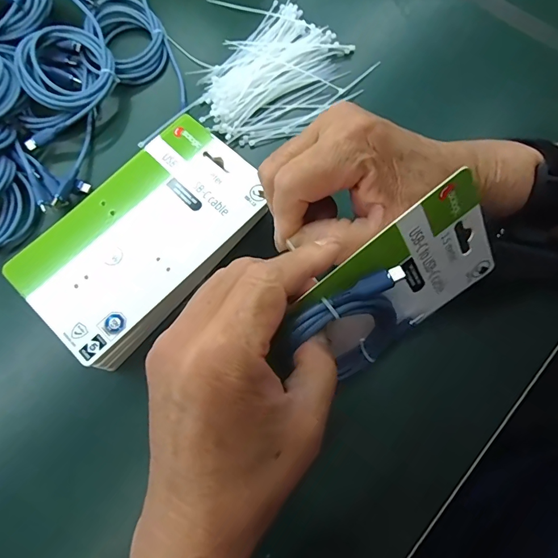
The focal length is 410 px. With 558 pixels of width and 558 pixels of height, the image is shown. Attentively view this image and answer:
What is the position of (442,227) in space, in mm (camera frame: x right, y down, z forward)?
(87, -28, 218)

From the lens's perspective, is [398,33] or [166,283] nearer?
[166,283]

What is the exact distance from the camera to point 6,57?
355mm

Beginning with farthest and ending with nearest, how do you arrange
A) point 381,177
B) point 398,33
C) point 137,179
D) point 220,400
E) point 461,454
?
point 398,33
point 461,454
point 137,179
point 381,177
point 220,400

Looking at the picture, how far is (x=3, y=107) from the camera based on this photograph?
34.5 cm

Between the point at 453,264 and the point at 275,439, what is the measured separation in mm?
152

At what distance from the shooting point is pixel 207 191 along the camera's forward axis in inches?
12.01

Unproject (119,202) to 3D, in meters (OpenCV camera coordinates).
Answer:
(-0.120, -0.057, 0.305)

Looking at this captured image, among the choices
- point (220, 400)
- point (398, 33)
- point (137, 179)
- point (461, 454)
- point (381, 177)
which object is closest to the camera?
point (220, 400)

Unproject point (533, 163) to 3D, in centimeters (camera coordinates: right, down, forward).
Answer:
(15.4, -7.0, 24.7)

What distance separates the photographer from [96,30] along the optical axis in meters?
0.359

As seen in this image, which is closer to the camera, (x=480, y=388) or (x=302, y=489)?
(x=302, y=489)

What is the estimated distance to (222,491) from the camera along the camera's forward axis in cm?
15.9

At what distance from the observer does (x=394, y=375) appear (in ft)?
1.224

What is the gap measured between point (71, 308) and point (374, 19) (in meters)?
0.399

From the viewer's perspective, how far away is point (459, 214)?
0.217 meters

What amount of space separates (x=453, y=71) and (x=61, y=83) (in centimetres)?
37.3

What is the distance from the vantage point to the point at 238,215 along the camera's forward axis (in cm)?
29.8

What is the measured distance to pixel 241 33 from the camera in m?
0.445

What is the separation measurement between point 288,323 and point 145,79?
0.304m

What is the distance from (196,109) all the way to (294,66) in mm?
96

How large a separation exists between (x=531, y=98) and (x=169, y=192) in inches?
13.90

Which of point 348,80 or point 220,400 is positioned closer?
point 220,400
